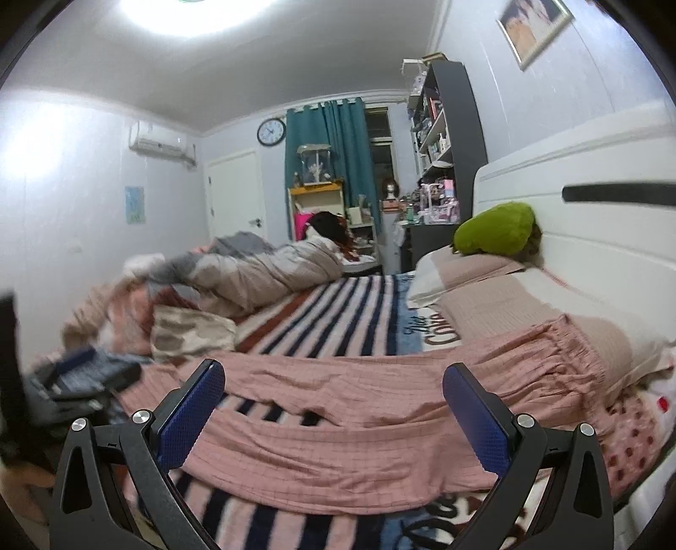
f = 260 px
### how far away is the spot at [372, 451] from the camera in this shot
32 cm

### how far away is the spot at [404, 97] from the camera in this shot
261 cm

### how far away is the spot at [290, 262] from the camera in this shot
125 cm

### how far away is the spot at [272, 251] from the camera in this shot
126 cm

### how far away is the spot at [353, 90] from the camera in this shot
263 cm

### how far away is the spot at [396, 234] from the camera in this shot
214 cm

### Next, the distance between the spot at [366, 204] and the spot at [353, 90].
159 cm

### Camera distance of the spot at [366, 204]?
297 cm

